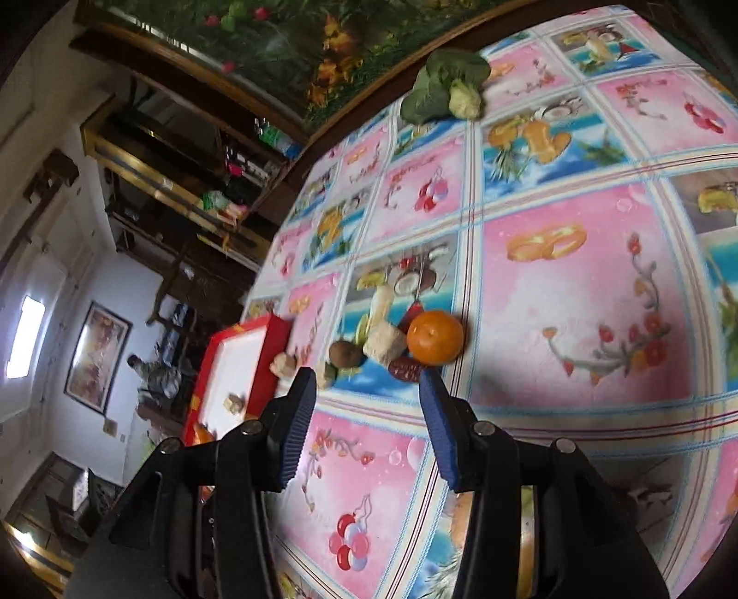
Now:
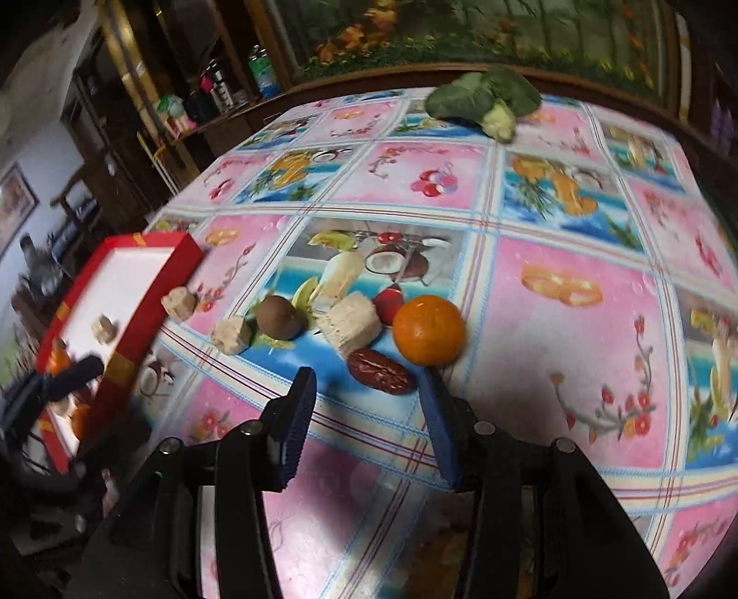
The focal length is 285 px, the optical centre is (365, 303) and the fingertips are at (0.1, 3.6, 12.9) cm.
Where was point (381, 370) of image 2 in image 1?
[408, 369]
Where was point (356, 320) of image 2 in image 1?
[384, 340]
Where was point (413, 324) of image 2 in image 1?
[417, 338]
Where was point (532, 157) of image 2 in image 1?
[504, 120]
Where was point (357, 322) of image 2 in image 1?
[385, 341]
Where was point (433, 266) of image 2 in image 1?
[439, 274]
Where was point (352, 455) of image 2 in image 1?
[406, 434]
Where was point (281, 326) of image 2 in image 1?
[347, 360]
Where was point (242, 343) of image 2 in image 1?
[329, 378]
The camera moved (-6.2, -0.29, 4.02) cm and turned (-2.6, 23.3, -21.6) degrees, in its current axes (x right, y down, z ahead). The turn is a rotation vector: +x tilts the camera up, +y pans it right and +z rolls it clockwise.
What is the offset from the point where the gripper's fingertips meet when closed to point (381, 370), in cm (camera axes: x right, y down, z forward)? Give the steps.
In image 1: (408, 369)
Lens distortion: small
Corrected for the turn = (408, 369) rotated by (2.6, -23.3, 21.6) degrees = (267, 347)
Disparity in x = 267 - 381 = -114 px
Pixels from centre = 267 - 365 = -98 px
Depth = (focal length * move right - pixels from centre * move ahead) / disparity = (285 * (-6.2) - (-98) * 4.02) / (-114) = (-1767 - (-393.96)) / (-114) = -1373.04 / (-114) = 12.0 cm
Right of the camera = (x - centre x) * depth / focal length = (381 - 365) * 12.0 / 285 = 0.7 cm
Down from the camera = (y - centre y) * depth / focal length = (370 - 303) * 12.0 / 285 = 2.8 cm
Offset = (right, down, depth) - fingertips = (0.7, 2.8, 12.0) - (0.1, 3.6, 12.9) = (0.6, -0.8, -0.9) cm
Between the fingers? yes
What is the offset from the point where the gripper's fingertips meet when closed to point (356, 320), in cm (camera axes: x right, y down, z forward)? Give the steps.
In image 1: (384, 340)
Lens distortion: small
Corrected for the turn = (384, 340) rotated by (2.6, -23.3, 21.6) degrees = (253, 311)
Disparity in x = 253 - 356 = -103 px
Pixels from centre = 253 - 365 = -112 px
Depth = (focal length * move right - pixels from centre * move ahead) / disparity = (285 * (-6.2) - (-112) * 4.02) / (-103) = (-1767 - (-450.24)) / (-103) = -1316.76 / (-103) = 12.8 cm
Right of the camera = (x - centre x) * depth / focal length = (356 - 365) * 12.8 / 285 = -0.4 cm
Down from the camera = (y - centre y) * depth / focal length = (320 - 303) * 12.8 / 285 = 0.8 cm
Offset = (right, down, depth) - fingertips = (-0.4, 0.8, 12.8) - (0.1, 3.6, 12.9) = (-0.5, -2.8, -0.1) cm
Between the fingers? no
